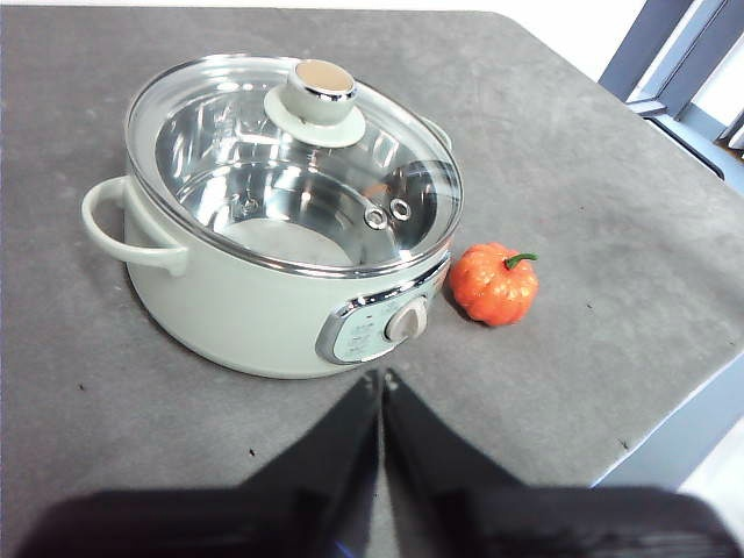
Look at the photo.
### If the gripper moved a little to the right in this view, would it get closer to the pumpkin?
yes

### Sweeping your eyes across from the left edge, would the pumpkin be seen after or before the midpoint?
after

